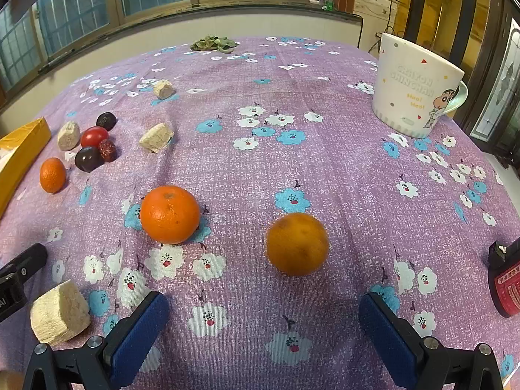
Which way would a fan aimed from the duller orange at pixel (297, 243) at the white cartoon mug at pixel (415, 86) push the air, left or right as seen by the camera?
A) right
B) left
Answer:
A
If a robot that mixes up left and right were told to grab the one on the right in this view, which of the white cartoon mug at pixel (415, 86) or the duller orange at pixel (297, 243) would it grab?
A) the duller orange
B) the white cartoon mug
Answer:
A
